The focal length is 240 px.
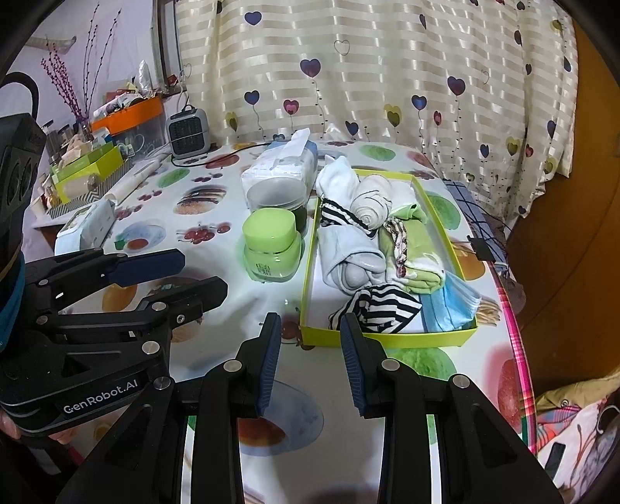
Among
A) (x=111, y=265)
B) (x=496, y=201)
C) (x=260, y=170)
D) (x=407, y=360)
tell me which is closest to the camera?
(x=111, y=265)

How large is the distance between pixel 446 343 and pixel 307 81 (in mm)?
743

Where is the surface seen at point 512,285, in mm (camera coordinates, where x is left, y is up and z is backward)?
(-644, -80, -546)

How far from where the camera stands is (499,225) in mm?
626

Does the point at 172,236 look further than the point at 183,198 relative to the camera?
No

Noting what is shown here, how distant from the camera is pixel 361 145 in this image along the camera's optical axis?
0.54 m

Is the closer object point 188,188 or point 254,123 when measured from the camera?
point 188,188

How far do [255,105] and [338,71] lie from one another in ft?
0.87

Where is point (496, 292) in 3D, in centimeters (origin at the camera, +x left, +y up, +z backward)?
(-22.3, -3.9, -21.6)

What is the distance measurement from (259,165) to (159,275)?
0.697ft

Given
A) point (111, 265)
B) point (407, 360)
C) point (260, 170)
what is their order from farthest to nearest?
point (260, 170) > point (407, 360) > point (111, 265)

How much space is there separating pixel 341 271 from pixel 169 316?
154 mm

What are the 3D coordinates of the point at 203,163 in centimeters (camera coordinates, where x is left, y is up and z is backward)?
(26.0, 24.1, -51.6)

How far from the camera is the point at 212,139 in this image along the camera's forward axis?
659 millimetres

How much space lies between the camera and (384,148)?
1.718ft

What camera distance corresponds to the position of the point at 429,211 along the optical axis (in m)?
0.29

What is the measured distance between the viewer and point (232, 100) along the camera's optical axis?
58.9 cm

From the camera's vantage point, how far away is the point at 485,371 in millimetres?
156

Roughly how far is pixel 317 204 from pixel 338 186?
3.4cm

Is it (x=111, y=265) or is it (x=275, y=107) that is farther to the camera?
(x=275, y=107)

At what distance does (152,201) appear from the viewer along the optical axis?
1.293ft

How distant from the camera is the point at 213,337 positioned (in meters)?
0.20

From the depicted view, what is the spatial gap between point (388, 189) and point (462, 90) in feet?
2.03
